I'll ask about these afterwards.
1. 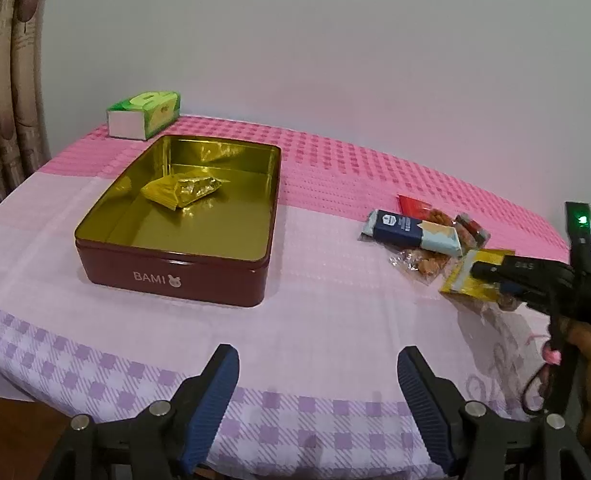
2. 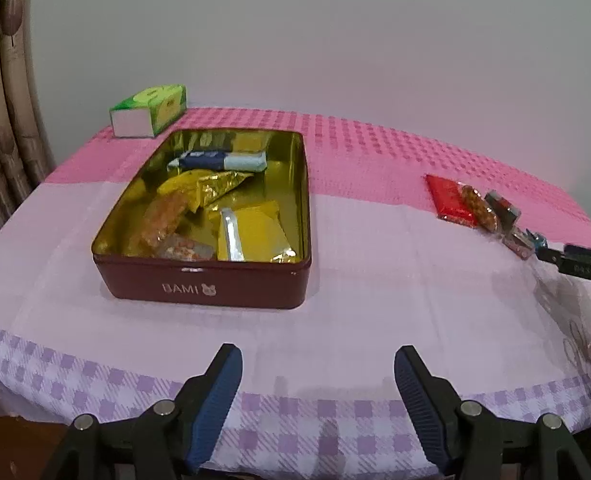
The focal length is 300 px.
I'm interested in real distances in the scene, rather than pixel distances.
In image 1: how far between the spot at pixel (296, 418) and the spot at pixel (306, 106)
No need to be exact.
approximately 56 cm
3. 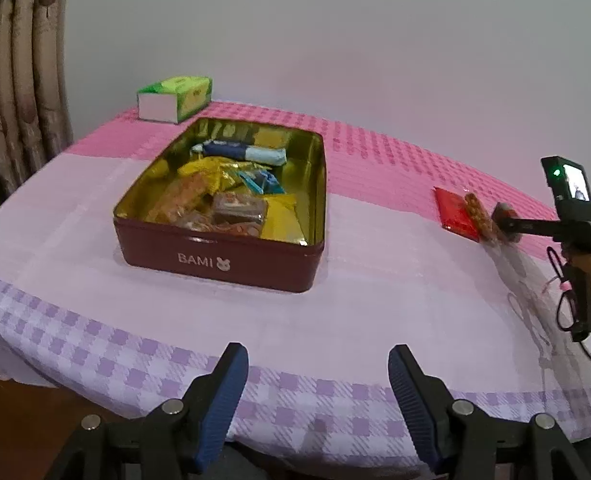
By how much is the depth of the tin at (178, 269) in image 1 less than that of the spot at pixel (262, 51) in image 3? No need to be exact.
30 cm
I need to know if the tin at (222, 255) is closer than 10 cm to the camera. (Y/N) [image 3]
N
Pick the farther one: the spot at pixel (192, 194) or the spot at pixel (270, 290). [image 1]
the spot at pixel (192, 194)
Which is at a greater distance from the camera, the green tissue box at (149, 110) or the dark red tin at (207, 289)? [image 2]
the green tissue box
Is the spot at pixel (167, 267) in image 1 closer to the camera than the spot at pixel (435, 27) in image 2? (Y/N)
Y
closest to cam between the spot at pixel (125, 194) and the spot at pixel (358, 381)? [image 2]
the spot at pixel (358, 381)
